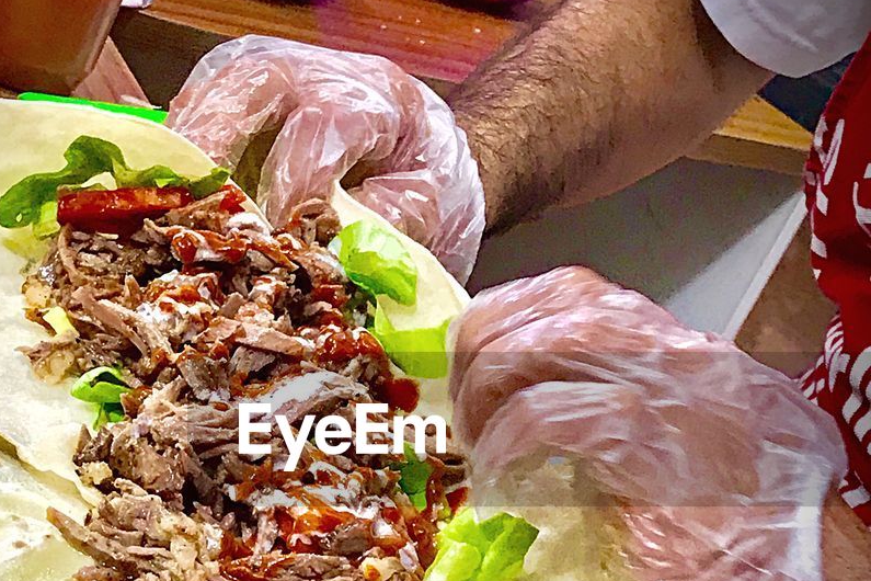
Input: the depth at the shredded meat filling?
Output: Somewhere near 64.3 cm.
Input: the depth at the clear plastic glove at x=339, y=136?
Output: Somewhere near 75.6 cm.
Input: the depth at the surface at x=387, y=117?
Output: Somewhere near 76.2 cm.
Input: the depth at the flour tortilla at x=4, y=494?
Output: Somewhere near 60.8 cm.
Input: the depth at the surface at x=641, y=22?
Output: Somewhere near 84.5 cm.
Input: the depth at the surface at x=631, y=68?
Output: Somewhere near 84.7 cm.
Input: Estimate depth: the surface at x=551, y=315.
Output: About 62.3 cm.
